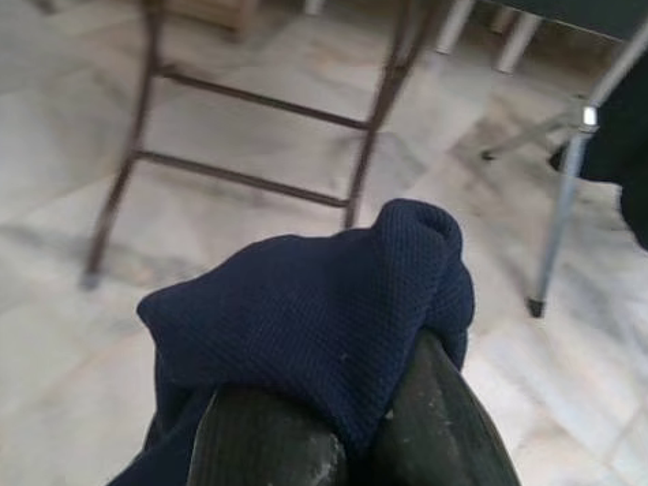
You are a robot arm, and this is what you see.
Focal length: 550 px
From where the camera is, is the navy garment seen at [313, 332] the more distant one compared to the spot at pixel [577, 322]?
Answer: no
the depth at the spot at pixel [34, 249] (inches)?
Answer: 33.5in
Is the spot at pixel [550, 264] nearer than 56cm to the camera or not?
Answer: no
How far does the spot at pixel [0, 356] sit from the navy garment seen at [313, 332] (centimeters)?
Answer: 82.7cm
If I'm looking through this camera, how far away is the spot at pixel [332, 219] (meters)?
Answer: 1.077m
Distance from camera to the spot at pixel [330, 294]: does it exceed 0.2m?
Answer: no
